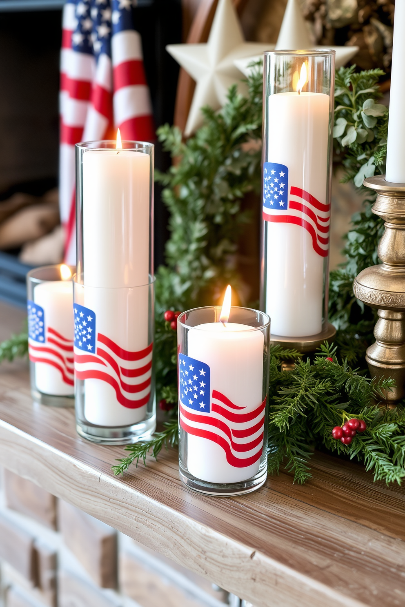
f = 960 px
what length is the glass candle holder at [115, 291]
Report lengths in cm. Leave out the unit. -> 26.8
the short glass votive holder at [223, 400], width
Report lengths in cm. Leave out the unit. -> 7.1
How much does the short glass votive holder at [223, 400] measure along its longest side in cm? Leave out the unit. -> 15.3
How wide is the glass candle holder at [115, 291], for grasping purposes in cm? Leave out the unit. -> 6.9
